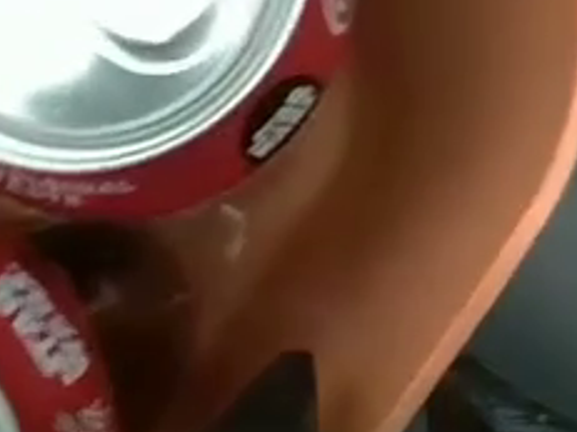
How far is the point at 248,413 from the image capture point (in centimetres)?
8.3

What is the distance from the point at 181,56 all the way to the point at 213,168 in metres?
0.017

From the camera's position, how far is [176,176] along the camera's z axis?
0.101m

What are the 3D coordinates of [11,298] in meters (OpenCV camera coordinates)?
(-0.037, 0.011, 0.109)

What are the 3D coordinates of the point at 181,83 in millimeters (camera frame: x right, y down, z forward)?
(-12, -15, 90)

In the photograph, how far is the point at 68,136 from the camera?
91 mm

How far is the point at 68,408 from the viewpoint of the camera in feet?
0.355

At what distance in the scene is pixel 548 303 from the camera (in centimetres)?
21.2

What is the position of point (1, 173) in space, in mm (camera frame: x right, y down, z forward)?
(-34, -5, 96)

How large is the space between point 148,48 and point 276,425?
0.140ft

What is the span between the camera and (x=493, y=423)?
0.082 m

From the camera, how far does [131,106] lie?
3.56 inches

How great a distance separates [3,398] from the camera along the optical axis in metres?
0.099

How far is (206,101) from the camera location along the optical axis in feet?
0.300
